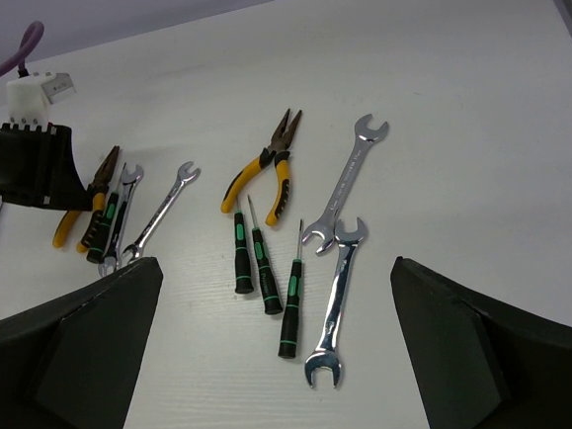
Estimate depth: the surface at (537,262).
a. 69.6 cm
b. 35.4 cm
c. 269.1 cm
d. 136.9 cm
-> b
So is the surface at (195,407) further from the camera than 30 cm, would you say?
a. No
b. Yes
-> b
Estimate the true distance between the surface at (195,407) and the surface at (69,201).
a. 16.4 cm
b. 28.3 cm
c. 5.6 cm
d. 9.6 cm
-> b
I want the one farther from the camera, the surface at (33,345) or the surface at (69,201).
a. the surface at (69,201)
b. the surface at (33,345)
-> a
Is it the case that the surface at (448,136) is closer to the camera than the surface at (312,72)?
a. Yes
b. No
-> a
How far is the surface at (380,100) from where the picture was taken?
a. 97.6 cm
b. 47.5 cm
c. 140.0 cm
d. 68.1 cm
-> b
Compute the norm of the vector from the surface at (448,136) to the surface at (312,72).
a. 19.9 cm
b. 10.7 cm
-> a
Say how far the surface at (380,100) is from the surface at (537,262).
a. 24.5 cm
b. 52.1 cm
c. 110.9 cm
-> a
